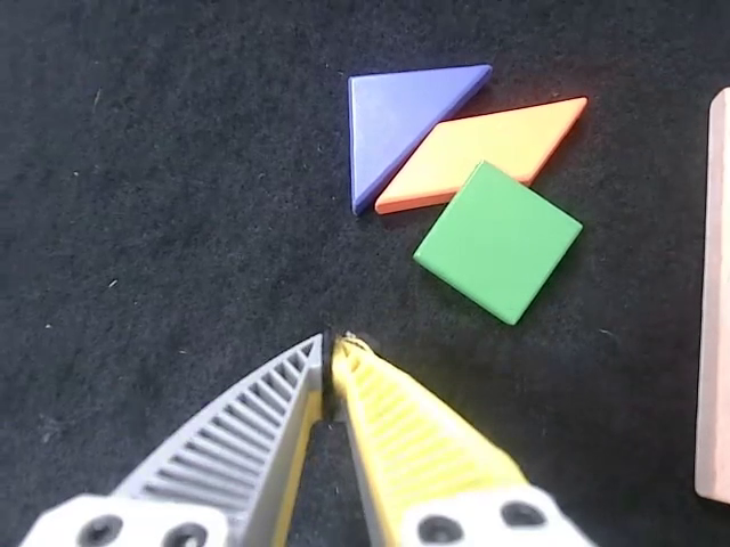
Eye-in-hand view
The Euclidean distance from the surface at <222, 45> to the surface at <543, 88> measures 0.113 m.
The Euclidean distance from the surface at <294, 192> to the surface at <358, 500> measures 0.096 m.
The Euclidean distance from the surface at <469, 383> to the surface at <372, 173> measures 0.069 m.
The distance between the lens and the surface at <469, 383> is 0.151 m.
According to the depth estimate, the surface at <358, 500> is 0.146 m from the camera.
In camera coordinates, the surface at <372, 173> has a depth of 0.161 m.
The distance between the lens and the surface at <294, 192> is 0.171 m.
